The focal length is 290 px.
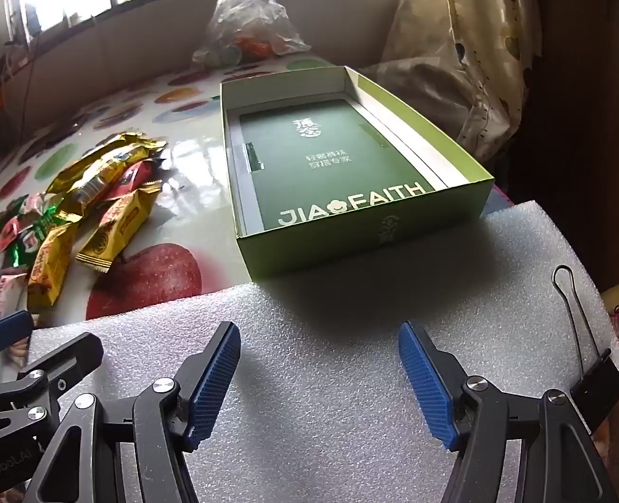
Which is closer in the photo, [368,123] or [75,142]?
[368,123]

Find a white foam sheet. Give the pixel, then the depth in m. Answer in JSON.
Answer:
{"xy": [343, 307], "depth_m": 0.134}

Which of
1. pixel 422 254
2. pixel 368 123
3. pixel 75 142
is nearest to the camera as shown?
pixel 422 254

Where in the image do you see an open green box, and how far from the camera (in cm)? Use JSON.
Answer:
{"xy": [343, 164], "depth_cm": 21.3}

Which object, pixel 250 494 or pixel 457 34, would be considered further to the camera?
pixel 457 34

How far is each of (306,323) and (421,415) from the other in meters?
0.065

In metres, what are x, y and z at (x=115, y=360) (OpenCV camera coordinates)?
(-0.098, 0.055, 0.116)

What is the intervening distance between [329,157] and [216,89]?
280mm

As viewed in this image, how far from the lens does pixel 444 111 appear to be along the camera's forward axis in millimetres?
528

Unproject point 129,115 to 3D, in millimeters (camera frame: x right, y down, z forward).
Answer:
(-280, -209, 355)

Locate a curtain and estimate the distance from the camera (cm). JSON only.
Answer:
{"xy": [476, 45], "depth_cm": 41.7}

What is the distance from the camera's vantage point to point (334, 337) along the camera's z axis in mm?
124

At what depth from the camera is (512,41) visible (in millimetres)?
373

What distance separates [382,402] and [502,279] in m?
0.093

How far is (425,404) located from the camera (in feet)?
0.261

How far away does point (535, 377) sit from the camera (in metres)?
0.097

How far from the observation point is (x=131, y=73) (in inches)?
20.01

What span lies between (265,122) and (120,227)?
0.571 feet

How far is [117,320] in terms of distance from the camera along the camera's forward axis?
0.131 meters

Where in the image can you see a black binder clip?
[599,383]

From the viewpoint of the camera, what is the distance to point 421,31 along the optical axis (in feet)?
1.778
